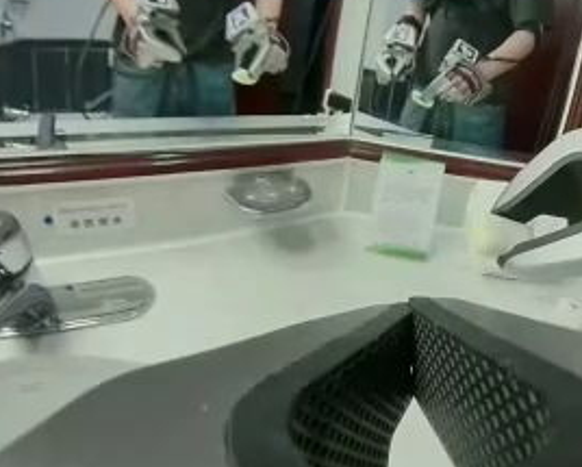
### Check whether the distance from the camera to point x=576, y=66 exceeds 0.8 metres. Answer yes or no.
No

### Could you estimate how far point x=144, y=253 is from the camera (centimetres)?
45.5 centimetres

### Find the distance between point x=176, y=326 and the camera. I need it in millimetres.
366 millimetres

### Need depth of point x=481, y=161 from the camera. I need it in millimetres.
455 millimetres

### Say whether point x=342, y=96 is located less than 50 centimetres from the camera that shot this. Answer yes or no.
No

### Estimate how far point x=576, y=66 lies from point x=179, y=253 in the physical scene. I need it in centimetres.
65.6 centimetres

